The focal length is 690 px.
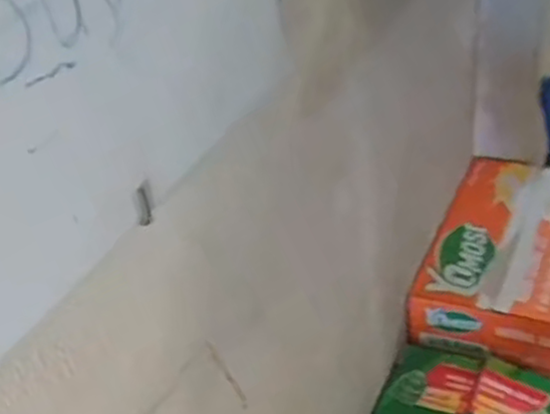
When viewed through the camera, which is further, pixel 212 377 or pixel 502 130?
pixel 502 130

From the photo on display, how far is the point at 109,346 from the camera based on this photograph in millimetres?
429

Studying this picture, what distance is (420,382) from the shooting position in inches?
40.58

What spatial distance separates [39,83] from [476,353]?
0.903 m

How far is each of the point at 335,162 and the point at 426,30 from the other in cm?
37.8

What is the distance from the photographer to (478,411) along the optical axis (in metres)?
0.984

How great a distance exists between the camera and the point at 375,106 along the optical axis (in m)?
0.816

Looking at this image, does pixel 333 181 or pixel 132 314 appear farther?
pixel 333 181

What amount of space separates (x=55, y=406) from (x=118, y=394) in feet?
0.184

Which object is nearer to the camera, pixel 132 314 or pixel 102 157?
pixel 102 157

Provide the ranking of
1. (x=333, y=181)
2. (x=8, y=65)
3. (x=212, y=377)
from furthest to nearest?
(x=333, y=181) > (x=212, y=377) > (x=8, y=65)

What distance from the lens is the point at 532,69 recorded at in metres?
1.253

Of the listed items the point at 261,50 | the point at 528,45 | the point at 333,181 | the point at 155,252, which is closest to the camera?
the point at 155,252

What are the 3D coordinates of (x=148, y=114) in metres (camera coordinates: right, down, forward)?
(-0.070, -0.052, 0.391)

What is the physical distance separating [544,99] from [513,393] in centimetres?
58.6

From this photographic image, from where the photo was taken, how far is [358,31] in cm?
71.8

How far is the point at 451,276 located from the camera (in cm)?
110.4

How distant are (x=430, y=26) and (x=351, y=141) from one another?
34.8cm

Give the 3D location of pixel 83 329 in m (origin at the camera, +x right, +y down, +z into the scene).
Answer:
(-0.110, 0.071, 0.403)

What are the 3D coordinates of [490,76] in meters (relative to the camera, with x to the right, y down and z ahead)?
(0.390, -0.236, 1.239)

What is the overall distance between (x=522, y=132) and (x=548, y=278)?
1.172 ft

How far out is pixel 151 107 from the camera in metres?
0.393

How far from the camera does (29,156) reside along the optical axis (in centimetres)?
31.5
